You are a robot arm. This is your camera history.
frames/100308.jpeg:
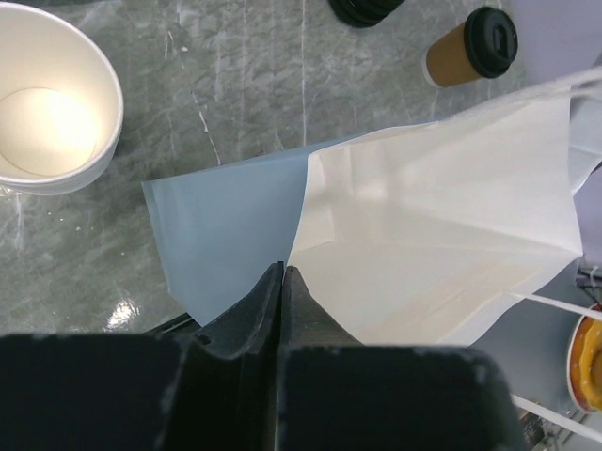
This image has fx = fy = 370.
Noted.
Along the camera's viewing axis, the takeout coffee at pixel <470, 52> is 45.2 cm out.
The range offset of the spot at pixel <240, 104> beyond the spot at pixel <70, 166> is 14.8 cm.
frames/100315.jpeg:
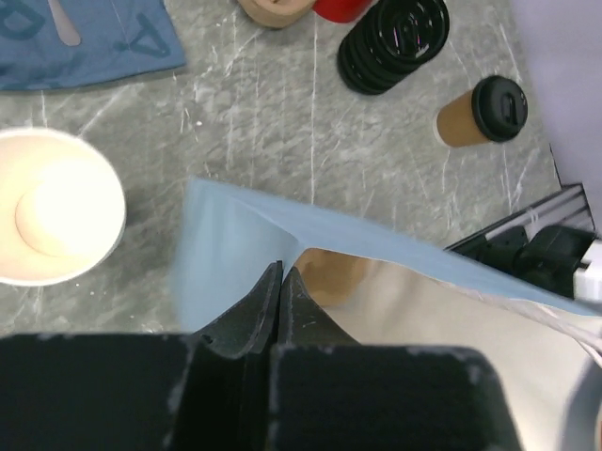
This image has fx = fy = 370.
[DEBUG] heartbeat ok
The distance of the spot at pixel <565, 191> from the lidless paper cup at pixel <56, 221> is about 77.6 cm.
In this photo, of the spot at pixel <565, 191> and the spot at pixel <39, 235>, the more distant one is the spot at pixel <565, 191>.
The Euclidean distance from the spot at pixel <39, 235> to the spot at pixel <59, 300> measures 10.5 cm.
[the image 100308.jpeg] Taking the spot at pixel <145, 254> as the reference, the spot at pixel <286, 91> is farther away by 7.0 cm.
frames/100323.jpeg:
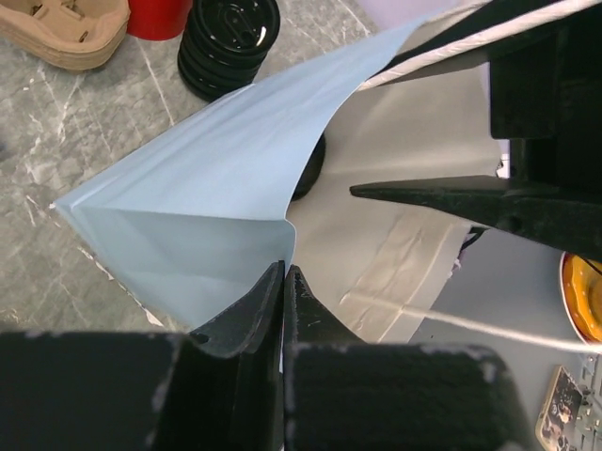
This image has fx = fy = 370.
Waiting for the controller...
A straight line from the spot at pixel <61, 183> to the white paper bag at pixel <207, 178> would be 27.1 cm long.
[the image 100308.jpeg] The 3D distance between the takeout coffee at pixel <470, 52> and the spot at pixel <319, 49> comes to 18.8 cm.
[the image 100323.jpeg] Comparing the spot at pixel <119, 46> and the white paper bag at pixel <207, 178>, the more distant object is the spot at pixel <119, 46>.
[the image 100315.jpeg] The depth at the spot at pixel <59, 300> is 34.9 cm.
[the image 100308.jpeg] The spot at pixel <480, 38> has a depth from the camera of 44.2 cm.
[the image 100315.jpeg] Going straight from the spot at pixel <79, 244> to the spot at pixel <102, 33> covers 23.2 cm.
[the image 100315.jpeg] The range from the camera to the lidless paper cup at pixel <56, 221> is 27.8 cm.
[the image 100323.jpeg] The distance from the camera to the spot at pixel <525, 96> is 16.2 cm.
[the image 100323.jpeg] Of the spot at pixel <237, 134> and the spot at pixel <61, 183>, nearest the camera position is the spot at pixel <237, 134>.
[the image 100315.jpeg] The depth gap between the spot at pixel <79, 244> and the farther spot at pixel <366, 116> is 21.7 cm.
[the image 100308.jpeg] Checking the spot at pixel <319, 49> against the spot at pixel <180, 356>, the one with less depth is the spot at pixel <180, 356>.
